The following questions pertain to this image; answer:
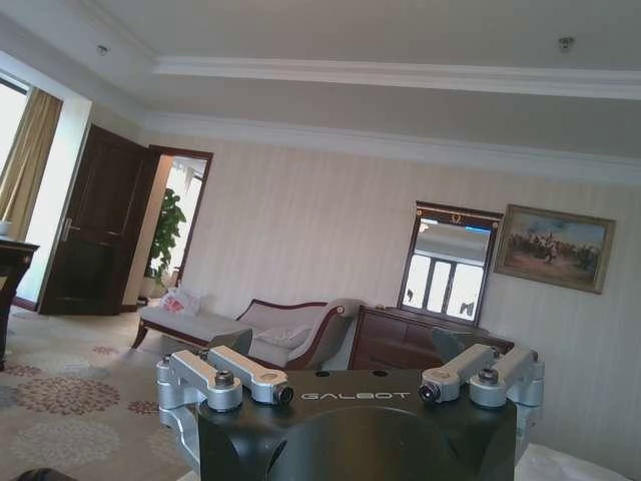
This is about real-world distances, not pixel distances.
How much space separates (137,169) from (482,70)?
377.7cm

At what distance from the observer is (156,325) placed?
11.631 ft

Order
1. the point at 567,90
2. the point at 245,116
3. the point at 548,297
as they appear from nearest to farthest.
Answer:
the point at 567,90 < the point at 548,297 < the point at 245,116

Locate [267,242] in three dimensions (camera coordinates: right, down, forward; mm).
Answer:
(-552, -24, 4117)

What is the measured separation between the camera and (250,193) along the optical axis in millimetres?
4255

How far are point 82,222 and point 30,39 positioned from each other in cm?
171.0

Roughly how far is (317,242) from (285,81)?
4.984 ft

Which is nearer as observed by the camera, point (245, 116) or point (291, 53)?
point (291, 53)

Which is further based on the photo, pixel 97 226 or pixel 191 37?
pixel 97 226

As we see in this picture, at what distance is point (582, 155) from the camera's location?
3363 millimetres

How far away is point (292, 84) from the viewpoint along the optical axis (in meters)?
3.249

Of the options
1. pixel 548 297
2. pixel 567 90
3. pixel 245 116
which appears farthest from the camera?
pixel 245 116

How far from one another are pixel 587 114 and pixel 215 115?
3517mm

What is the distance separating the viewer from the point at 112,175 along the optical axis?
14.222 ft

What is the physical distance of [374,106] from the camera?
10.936 ft

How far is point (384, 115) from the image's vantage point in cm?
347.2

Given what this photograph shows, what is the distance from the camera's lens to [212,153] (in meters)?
4.458

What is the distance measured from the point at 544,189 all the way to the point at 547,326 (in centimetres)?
117.0

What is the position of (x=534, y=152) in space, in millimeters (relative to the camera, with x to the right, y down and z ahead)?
(1890, -809, 3476)

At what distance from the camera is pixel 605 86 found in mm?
2471

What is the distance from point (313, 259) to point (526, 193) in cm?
202.8

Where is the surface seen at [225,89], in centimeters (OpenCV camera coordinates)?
(-87.6, -142.3, 363.0)

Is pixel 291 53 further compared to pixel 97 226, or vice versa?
pixel 97 226
